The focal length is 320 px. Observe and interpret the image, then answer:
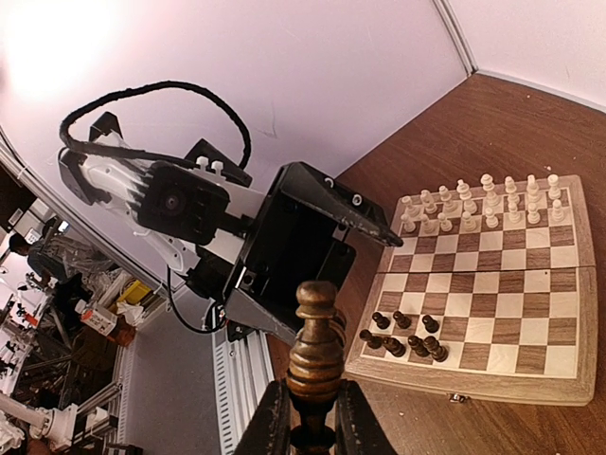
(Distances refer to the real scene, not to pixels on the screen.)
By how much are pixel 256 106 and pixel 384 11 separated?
368 mm

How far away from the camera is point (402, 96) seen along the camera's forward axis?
0.717 meters

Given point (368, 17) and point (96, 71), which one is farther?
point (368, 17)

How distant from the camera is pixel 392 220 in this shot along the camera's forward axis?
1.721 feet

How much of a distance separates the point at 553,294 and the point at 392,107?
23.08 inches

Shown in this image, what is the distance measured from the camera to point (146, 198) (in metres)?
0.149

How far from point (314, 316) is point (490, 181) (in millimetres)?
367

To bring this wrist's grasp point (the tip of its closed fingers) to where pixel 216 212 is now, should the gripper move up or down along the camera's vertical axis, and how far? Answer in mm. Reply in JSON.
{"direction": "up", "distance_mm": 61}

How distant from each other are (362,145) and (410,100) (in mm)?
171

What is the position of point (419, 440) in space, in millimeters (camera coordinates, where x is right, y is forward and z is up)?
(121, 277, -231)

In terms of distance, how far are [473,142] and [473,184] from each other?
10.8cm

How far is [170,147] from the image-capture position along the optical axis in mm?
643

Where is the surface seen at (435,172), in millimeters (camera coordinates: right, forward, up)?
(226, 533, 93)

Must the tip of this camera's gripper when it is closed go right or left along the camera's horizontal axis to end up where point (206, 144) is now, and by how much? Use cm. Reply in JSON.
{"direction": "left", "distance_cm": 8.6}

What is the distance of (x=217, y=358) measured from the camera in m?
0.550

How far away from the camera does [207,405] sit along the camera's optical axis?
1.586 ft

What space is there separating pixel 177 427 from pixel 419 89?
2.998 ft

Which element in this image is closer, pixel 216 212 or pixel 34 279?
pixel 216 212

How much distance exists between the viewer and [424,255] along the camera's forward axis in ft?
1.340

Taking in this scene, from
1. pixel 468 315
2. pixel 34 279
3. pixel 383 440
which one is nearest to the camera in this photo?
pixel 383 440

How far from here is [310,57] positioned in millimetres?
624

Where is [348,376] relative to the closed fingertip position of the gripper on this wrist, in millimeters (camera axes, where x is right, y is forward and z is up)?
(52, 287, -141)

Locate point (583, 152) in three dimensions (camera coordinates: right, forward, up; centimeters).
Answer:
(41.8, 35.2, 10.9)

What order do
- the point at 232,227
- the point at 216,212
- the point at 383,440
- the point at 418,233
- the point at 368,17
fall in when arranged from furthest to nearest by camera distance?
the point at 368,17 > the point at 418,233 > the point at 232,227 > the point at 216,212 > the point at 383,440

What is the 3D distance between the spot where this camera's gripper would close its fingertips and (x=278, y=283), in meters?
0.110

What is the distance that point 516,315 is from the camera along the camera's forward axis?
0.281 metres
